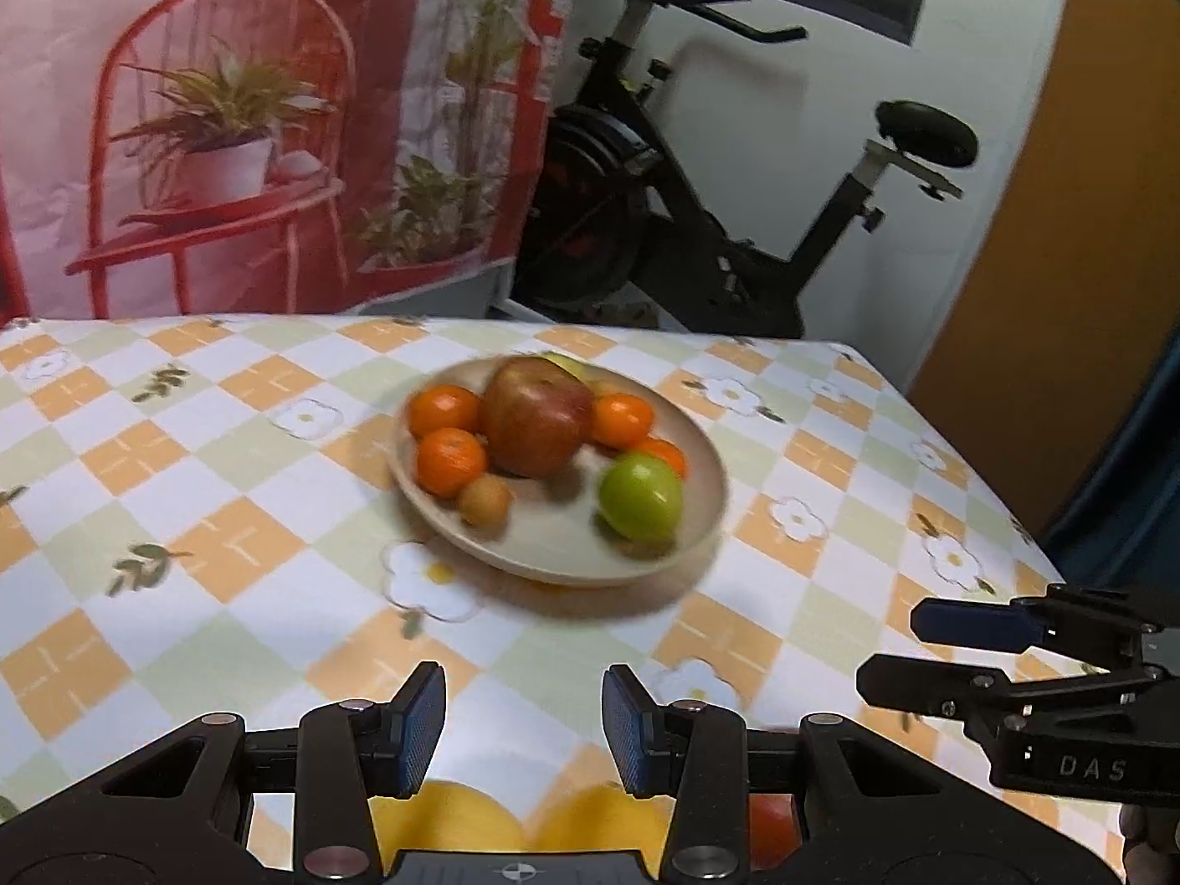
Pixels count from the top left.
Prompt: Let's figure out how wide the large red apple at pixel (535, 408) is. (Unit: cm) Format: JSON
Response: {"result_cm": 5.8}

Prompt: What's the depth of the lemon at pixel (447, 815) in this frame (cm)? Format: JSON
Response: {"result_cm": 17.5}

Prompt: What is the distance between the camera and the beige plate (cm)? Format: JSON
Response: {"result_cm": 32.9}

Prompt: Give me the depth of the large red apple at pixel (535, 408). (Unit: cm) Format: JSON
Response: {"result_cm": 31.7}

